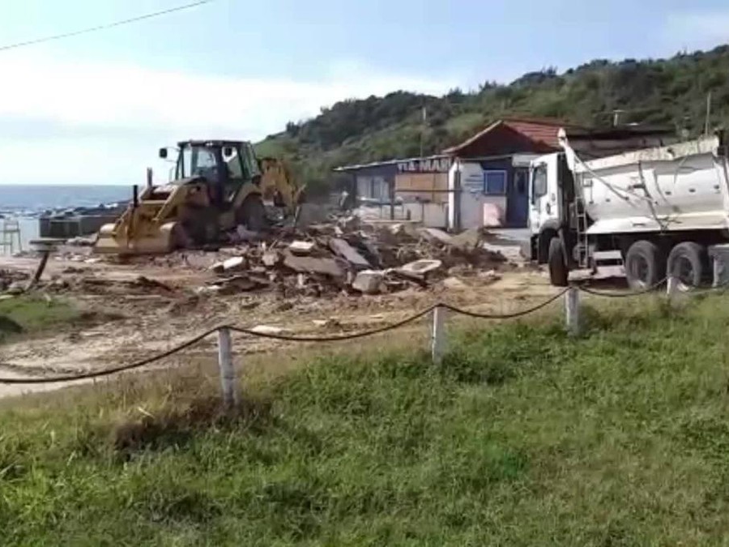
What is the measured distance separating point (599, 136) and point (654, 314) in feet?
8.67

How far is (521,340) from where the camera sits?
7835 mm

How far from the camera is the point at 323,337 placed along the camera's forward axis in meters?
7.92

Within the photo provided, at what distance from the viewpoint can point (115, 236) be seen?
1613 cm

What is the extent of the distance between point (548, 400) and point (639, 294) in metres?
4.42

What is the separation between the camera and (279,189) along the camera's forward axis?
55.2ft

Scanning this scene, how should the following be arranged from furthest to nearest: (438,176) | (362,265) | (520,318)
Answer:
(362,265), (438,176), (520,318)

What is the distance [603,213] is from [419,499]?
31.1ft

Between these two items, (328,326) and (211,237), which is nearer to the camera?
(328,326)

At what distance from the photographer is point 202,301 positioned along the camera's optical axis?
517 inches

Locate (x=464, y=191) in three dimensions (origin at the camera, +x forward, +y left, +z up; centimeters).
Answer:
(1466, -152, 124)

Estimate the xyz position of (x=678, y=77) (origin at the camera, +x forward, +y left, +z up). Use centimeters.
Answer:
(251, -82, 51)

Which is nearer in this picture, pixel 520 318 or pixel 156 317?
pixel 520 318

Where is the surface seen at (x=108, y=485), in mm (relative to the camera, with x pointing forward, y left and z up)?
(4544, 1180, -977)

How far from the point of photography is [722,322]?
14.0ft

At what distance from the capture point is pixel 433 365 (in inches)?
273

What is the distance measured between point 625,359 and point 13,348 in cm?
586

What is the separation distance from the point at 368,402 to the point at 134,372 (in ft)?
6.08

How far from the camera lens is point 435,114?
8738mm

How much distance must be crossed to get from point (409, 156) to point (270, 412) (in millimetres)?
5033

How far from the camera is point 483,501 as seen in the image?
4313 millimetres

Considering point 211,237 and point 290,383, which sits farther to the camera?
point 211,237

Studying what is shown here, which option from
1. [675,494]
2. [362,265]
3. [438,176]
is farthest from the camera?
[362,265]
